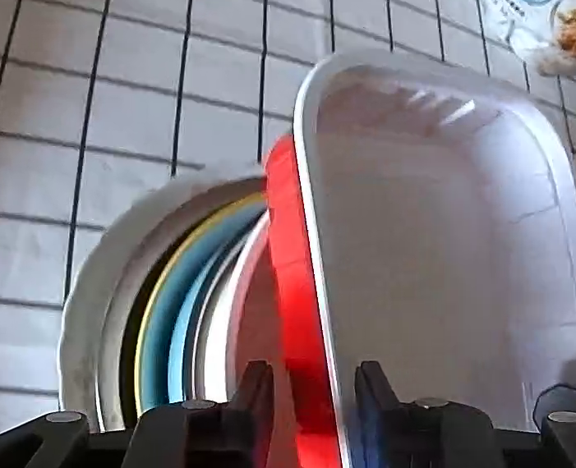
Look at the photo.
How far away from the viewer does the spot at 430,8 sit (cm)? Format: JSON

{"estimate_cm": 43.6}

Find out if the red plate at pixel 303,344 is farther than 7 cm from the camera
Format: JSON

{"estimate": true}

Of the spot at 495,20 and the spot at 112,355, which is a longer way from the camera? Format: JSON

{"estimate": "spot at 495,20"}

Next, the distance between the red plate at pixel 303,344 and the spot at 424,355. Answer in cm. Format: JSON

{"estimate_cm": 5.6}

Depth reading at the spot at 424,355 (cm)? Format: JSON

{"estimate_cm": 17.5}

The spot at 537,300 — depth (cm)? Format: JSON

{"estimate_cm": 19.2}

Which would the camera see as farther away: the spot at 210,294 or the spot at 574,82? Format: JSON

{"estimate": "spot at 574,82"}

